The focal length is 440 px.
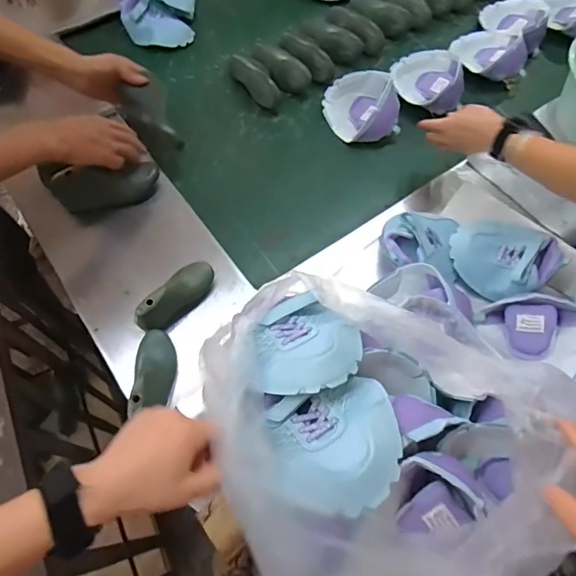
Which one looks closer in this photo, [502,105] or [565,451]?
[565,451]

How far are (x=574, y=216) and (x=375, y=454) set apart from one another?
65.6cm

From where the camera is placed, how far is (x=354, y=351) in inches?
18.36

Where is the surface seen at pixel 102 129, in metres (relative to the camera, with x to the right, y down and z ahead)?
(-0.284, -0.243, 0.681)

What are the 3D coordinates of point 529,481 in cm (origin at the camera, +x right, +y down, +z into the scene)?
(22.9, 18.3, 42.1)

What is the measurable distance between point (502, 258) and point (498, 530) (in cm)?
42.7

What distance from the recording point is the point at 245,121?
0.905m

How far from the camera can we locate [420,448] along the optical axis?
45.3 centimetres

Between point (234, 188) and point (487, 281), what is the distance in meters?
0.486

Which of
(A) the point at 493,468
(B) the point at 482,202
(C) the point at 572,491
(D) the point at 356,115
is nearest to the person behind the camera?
(C) the point at 572,491

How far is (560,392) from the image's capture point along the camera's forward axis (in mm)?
459

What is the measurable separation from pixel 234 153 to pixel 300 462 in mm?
636

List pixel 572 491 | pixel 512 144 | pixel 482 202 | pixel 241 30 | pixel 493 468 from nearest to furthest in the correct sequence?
pixel 572 491 < pixel 493 468 < pixel 512 144 < pixel 482 202 < pixel 241 30

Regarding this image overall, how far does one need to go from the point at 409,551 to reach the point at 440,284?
0.373 meters

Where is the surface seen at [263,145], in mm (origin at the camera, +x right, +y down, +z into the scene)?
(-49, -287, 892)

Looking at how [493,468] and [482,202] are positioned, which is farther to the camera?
[482,202]

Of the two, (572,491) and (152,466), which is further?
(572,491)

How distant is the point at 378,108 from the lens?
2.783 ft

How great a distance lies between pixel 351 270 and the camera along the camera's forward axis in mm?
752

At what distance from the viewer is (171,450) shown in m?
0.354

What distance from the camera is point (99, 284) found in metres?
0.823

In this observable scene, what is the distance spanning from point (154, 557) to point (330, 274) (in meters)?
0.742

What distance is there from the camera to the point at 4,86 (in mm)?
904
